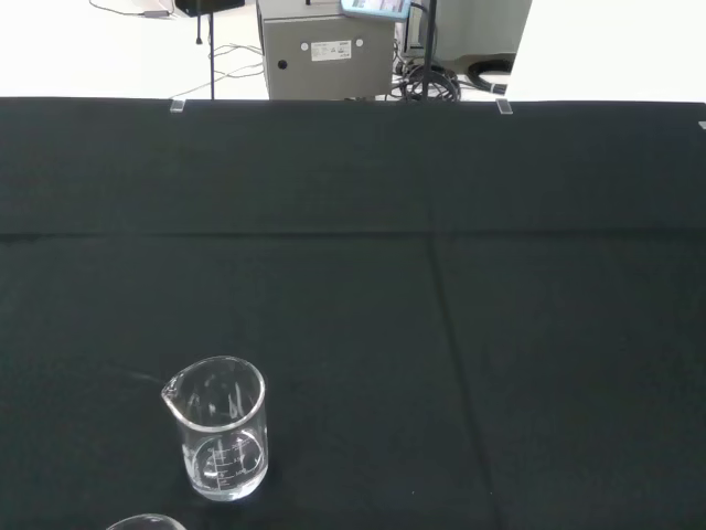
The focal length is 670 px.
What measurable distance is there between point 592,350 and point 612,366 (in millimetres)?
24

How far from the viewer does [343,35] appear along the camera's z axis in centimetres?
215.7

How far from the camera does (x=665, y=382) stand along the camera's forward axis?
642 mm

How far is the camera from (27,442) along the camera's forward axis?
57.0 centimetres

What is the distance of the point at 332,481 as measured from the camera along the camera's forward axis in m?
0.549

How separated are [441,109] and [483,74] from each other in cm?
176.7

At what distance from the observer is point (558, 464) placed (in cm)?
56.9

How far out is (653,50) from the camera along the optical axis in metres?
1.602

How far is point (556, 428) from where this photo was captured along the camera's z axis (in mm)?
597

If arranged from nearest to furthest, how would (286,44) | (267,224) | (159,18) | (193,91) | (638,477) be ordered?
(638,477), (267,224), (286,44), (193,91), (159,18)

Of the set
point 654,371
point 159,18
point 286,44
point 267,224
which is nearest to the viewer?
point 654,371

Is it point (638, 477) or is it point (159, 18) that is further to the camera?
point (159, 18)

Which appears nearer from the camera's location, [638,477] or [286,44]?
[638,477]

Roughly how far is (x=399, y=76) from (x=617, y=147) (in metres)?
1.704

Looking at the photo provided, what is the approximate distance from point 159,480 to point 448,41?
2.469m

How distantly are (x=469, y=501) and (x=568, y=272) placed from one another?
32.1cm

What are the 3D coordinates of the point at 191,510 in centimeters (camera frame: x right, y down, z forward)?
(-12.7, 19.0, 52.6)

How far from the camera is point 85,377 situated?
62.5 centimetres

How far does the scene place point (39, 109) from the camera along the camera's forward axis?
1.004 m

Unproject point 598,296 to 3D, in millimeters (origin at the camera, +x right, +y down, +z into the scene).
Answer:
(261, 33, 730)

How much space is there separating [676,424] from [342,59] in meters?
1.824

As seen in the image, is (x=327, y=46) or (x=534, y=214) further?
(x=327, y=46)

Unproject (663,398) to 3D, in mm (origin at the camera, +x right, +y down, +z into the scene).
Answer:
(283, 122, 626)
